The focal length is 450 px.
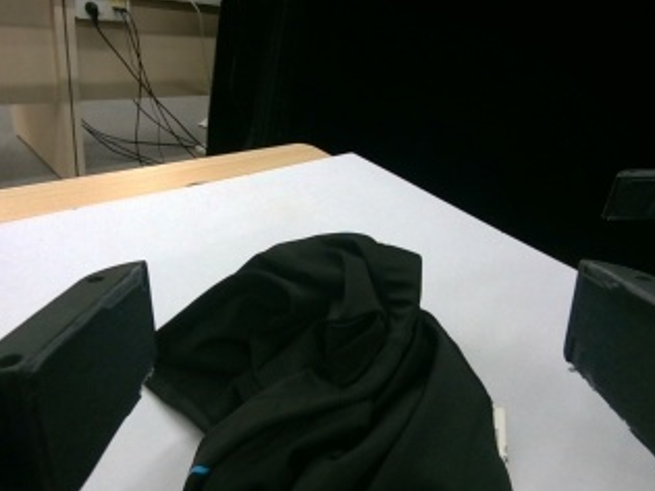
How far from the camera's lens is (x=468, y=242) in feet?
1.68

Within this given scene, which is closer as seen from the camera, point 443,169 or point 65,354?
point 65,354

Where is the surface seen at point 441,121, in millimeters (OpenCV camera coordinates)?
(298, -323, 1178)

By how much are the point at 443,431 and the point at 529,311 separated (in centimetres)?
25.8

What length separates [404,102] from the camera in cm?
124.3

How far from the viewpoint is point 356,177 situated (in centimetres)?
60.3

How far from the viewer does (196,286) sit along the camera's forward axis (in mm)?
363

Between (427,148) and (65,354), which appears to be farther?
(427,148)

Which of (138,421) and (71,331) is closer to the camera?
(71,331)

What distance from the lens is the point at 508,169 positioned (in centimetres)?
108.6

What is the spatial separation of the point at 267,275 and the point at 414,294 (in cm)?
8.4

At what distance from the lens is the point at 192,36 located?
1698 millimetres

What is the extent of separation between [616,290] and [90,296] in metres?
0.09

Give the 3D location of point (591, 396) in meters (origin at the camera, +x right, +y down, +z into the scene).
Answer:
(0.199, 0.114, 0.339)

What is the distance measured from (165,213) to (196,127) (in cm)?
185.7

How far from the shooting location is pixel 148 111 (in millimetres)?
2084

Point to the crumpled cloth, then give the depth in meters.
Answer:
(342,379), 0.239 meters

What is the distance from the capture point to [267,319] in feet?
0.89
